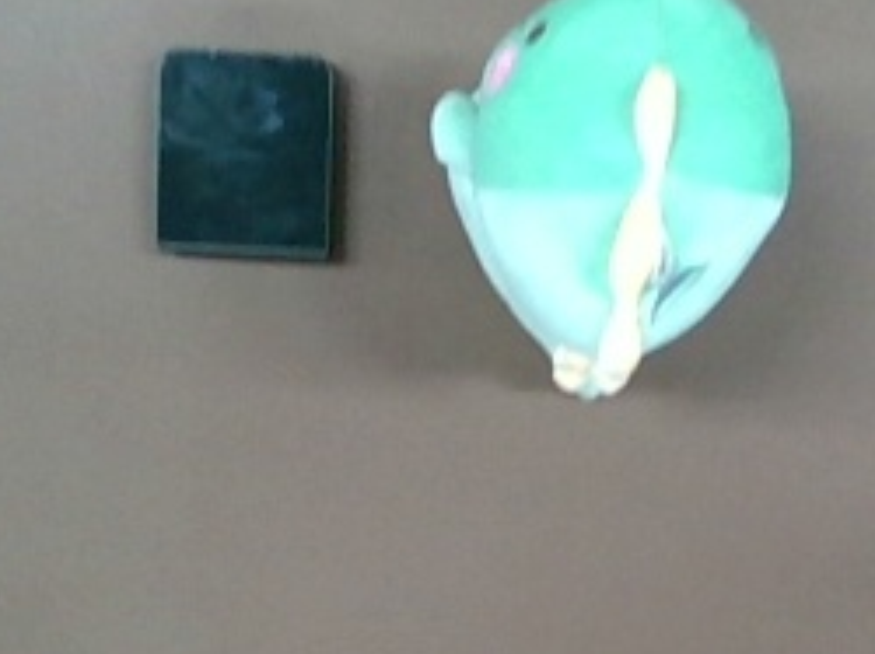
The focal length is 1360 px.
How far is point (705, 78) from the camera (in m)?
0.407
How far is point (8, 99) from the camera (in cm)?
56.6
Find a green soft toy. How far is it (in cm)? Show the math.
Position in the image: (617, 155)
Edge pixels: (490, 274), (765, 41)
Span in the image = √((765 − 490)² + (274 − 41)²) = 360 px
Physical span ≈ 11.7 cm
Distance = focal length × physical span ÷ span in the image = 1360 × 11.7 ÷ 360 = 44.2 cm
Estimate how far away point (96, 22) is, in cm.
56.3
